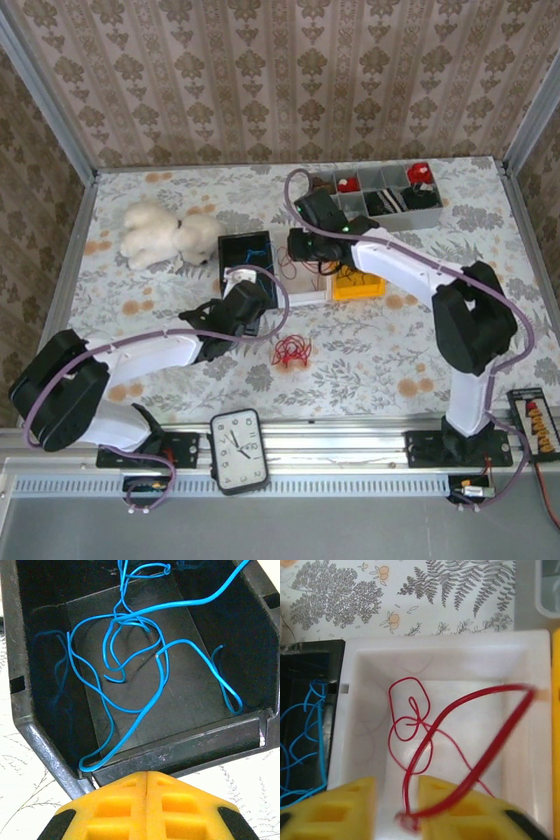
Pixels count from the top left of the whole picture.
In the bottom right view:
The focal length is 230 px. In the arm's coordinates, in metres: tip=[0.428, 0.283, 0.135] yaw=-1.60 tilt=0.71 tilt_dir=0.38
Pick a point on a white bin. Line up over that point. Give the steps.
White bin: pixel (450, 647)
Going straight down, the gripper lands at: (437, 764)
Offset right in the picture ≈ 0.024 m
Offset up in the picture ≈ 0.072 m
Picture right, in the arm's axes = (cos(yaw), sin(yaw)) = (cos(-1.60), sin(-1.60)) = (-0.029, -1.000)
Picture up, in the arm's axes = (-sin(yaw), cos(yaw)) = (1.000, -0.029)
Move = offset right × picture right + offset up × picture up = 0.024 × (-0.029, -1.000) + 0.072 × (1.000, -0.029) = (0.071, -0.026) m
Goal = tip + move = (0.428, 0.283) + (0.071, -0.026) = (0.499, 0.257) m
Length of the move = √(0.071² + (-0.026)²) = 0.076 m
Lined up before the move (within 0.02 m)? 0.076 ≥ 0.02, so no
